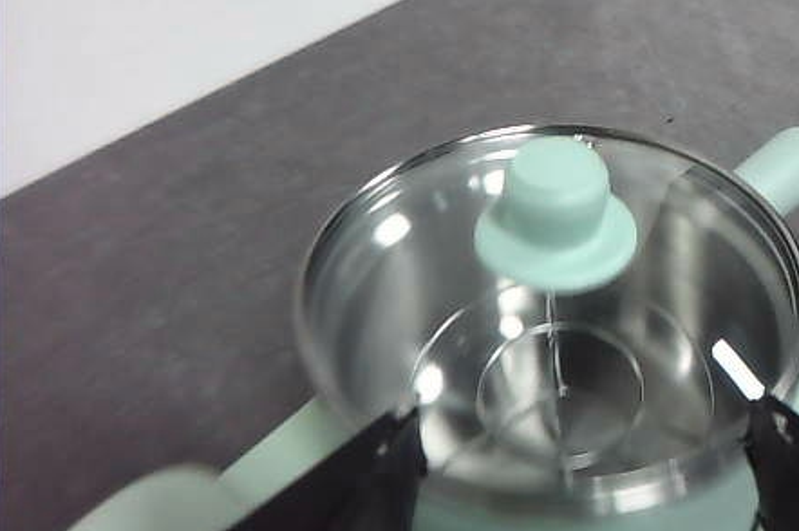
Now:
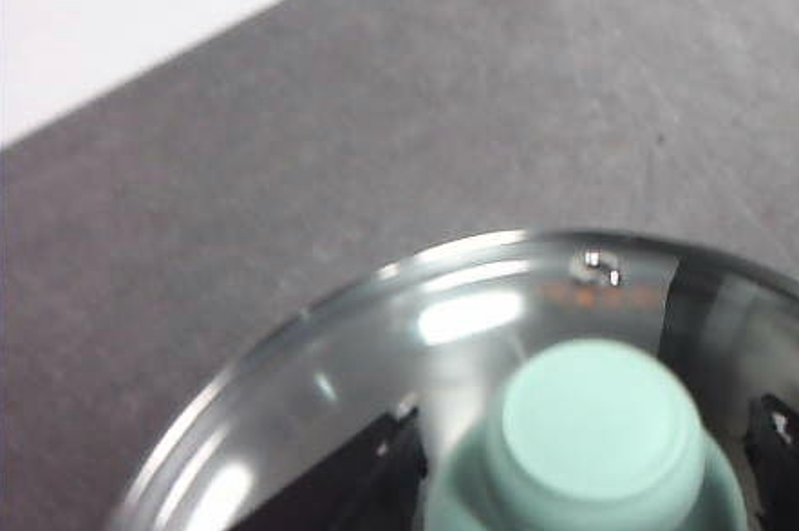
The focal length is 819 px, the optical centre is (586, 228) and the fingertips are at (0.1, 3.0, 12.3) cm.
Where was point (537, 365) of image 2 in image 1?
[533, 144]
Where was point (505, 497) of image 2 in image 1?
[512, 201]
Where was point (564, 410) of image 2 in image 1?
[543, 164]
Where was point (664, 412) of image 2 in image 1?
[592, 167]
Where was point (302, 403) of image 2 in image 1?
[427, 207]
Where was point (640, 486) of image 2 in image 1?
[575, 186]
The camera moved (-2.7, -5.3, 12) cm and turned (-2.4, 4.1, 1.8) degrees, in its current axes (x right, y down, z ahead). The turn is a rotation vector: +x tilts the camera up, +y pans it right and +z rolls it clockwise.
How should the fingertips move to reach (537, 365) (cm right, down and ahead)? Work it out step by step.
Same point in image 1: (533, 144)
Lens distortion: small
Corrected for the turn = (533, 144) rotated by (2.4, -4.1, -1.8) degrees = (470, 111)
Parallax in y = 111 - 365 = -254 px
Pixels from centre = 111 - 228 = -117 px
Depth = (focal length * move down - pixels from centre * move ahead) / parallax = (819 * (-5.3) - (-117) * 12) / (-254) = (-4340.7 - (-1404)) / (-254) = -2936.7 / (-254) = 11.6 cm
Right of the camera = (x - centre x) * depth / focal length = (537 - 586) * 11.6 / 819 = -0.7 cm
Down from the camera = (y - centre y) * depth / focal length = (365 - 228) * 11.6 / 819 = 1.9 cm
Offset = (right, down, depth) - fingertips = (-0.7, 1.9, 11.6) - (0.1, 3.0, 12.3) = (-0.8, -1.1, -0.7) cm
Would the fingertips close on that exact spot? maybe
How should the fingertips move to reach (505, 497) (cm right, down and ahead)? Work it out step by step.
Same point in image 1: (512, 201)
Lens distortion: small
Corrected for the turn = (512, 201) rotated by (2.4, -4.1, -1.8) degrees = (451, 169)
Parallax in y = 169 - 497 = -328 px
Pixels from centre = 169 - 228 = -59 px
Depth = (focal length * move down - pixels from centre * move ahead) / parallax = (819 * (-5.3) - (-59) * 12) / (-328) = (-4340.7 - (-708)) / (-328) = -3632.7 / (-328) = 11.1 cm
Right of the camera = (x - centre x) * depth / focal length = (505 - 586) * 11.1 / 819 = -1.1 cm
Down from the camera = (y - centre y) * depth / focal length = (497 - 228) * 11.1 / 819 = 3.6 cm
Offset = (right, down, depth) - fingertips = (-1.1, 3.6, 11.1) - (0.1, 3.0, 12.3) = (-1.2, 0.6, -1.2) cm
Would the fingertips close on that exact spot? yes
